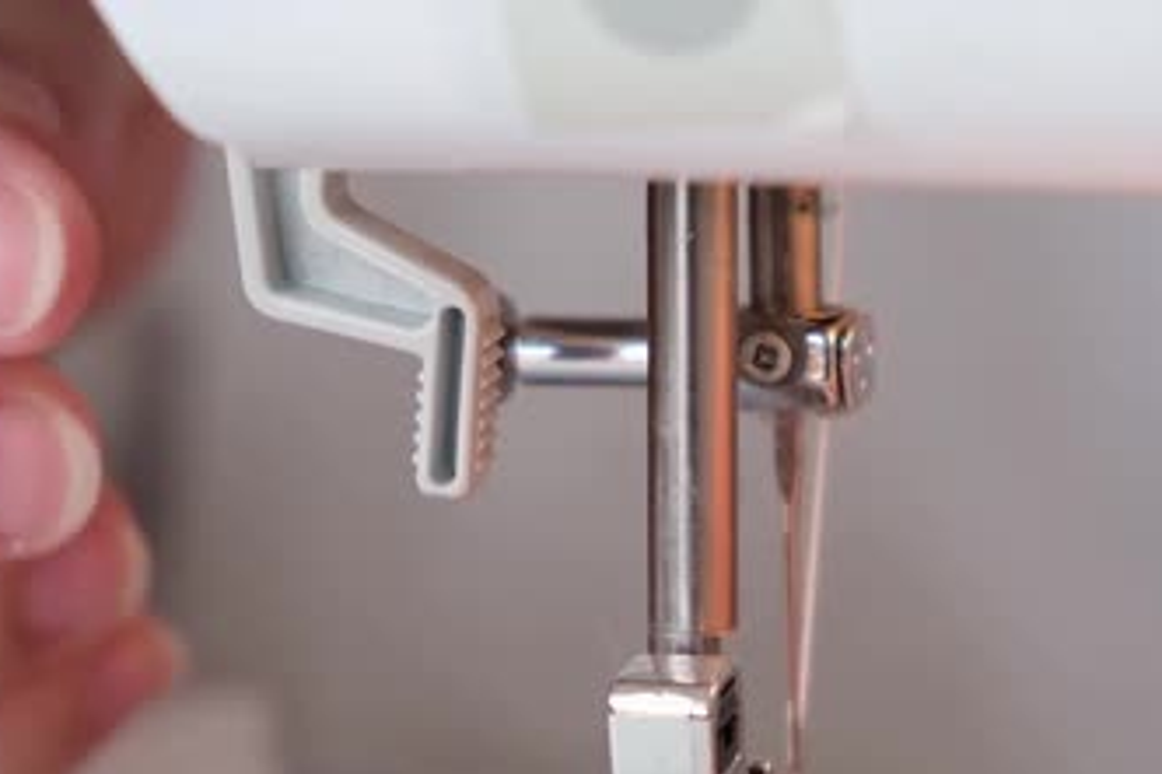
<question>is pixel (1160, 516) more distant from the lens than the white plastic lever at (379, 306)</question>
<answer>yep</answer>
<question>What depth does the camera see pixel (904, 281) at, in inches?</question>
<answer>around 16.5 inches</answer>
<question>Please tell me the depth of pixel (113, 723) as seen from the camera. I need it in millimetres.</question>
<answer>around 385 millimetres</answer>
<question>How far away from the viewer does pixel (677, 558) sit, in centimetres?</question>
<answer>around 29.6 centimetres</answer>
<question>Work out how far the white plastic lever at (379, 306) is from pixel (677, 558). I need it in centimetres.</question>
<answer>around 2.9 centimetres</answer>
